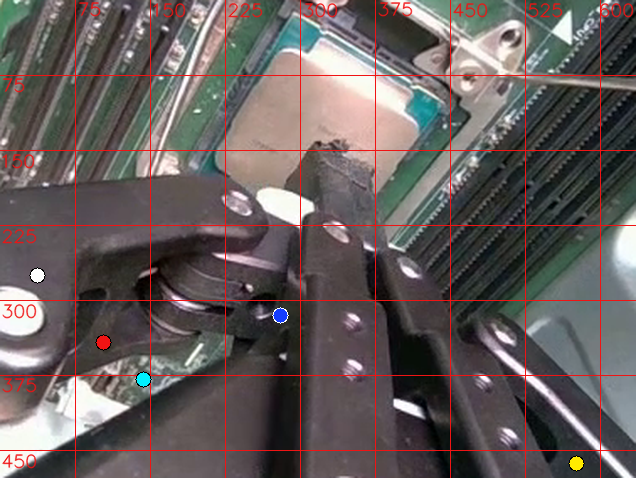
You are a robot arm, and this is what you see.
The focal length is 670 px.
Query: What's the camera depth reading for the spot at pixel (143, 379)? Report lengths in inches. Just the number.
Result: 9.2
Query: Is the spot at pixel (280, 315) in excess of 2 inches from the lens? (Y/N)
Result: Y
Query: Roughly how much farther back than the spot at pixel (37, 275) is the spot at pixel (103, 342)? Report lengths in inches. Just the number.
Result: 1.2
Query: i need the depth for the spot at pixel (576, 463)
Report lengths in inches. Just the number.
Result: 4.2
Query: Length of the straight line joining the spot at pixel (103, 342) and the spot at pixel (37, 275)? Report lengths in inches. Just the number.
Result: 1.3
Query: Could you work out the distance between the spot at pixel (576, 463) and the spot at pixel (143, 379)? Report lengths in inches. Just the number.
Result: 6.5
